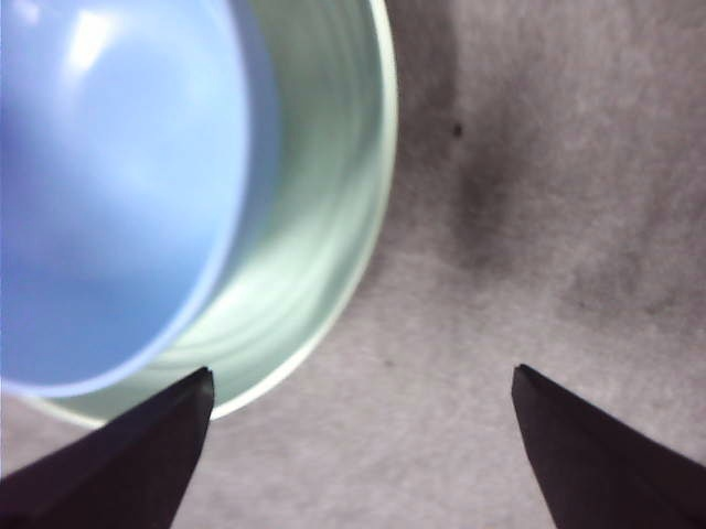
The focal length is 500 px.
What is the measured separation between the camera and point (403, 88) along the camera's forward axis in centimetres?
14.9

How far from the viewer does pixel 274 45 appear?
0.519 ft

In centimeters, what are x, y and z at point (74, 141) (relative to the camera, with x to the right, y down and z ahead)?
(-10.3, -4.4, 17.9)

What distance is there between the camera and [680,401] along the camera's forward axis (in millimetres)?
139

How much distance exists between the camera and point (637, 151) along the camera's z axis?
133 mm

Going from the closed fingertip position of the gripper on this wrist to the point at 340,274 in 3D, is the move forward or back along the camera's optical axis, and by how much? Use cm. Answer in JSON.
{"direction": "forward", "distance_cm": 2.9}

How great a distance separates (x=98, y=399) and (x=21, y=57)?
124 millimetres

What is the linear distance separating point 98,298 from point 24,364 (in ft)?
0.100

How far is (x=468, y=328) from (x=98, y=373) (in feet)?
0.338

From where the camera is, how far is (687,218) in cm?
13.2

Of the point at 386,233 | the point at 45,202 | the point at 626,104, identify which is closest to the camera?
the point at 626,104

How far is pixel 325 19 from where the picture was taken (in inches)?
5.99

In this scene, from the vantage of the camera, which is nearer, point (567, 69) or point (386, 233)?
point (567, 69)

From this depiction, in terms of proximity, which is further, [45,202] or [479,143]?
[45,202]

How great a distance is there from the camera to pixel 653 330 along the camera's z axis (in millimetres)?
138

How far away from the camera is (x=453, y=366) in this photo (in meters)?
0.157

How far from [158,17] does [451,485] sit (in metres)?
0.181

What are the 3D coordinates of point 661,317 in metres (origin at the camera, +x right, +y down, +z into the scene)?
(0.082, 0.015, 0.137)

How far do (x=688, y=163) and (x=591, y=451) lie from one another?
8.6 centimetres

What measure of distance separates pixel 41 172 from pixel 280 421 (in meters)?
0.124

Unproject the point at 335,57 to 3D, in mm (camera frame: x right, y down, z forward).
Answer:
(-8, -63, 153)

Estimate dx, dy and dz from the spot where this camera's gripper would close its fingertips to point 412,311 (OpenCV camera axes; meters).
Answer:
(0.015, -0.014, 0.035)

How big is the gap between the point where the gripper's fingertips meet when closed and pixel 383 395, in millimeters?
45

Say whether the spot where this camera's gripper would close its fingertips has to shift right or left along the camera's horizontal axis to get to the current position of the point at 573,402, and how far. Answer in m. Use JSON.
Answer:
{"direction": "right", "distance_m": 0.041}

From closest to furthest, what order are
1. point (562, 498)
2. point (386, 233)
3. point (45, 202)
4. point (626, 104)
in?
1. point (562, 498)
2. point (626, 104)
3. point (386, 233)
4. point (45, 202)

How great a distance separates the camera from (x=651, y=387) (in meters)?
0.141

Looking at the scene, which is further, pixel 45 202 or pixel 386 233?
pixel 45 202
